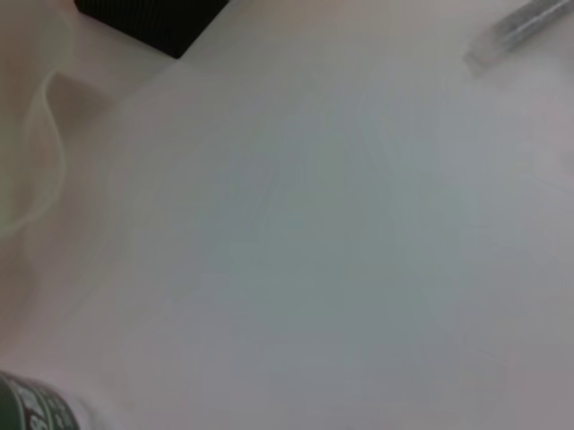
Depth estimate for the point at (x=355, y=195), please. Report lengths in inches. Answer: Measured from the camera, the point at (x=355, y=195) is 10 in away.
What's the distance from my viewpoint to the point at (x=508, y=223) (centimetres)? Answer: Seen from the camera, the point at (x=508, y=223) lies at a depth of 24 cm.
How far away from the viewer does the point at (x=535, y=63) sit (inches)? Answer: The point at (x=535, y=63) has a depth from the camera of 11 in.
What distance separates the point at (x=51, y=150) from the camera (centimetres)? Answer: Seen from the camera, the point at (x=51, y=150) lies at a depth of 25 cm.
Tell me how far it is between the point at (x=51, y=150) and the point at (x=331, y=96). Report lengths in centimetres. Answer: A straight line from the point at (x=51, y=150) to the point at (x=331, y=96) would be 13 cm long.
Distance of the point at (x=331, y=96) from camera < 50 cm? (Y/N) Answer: Y
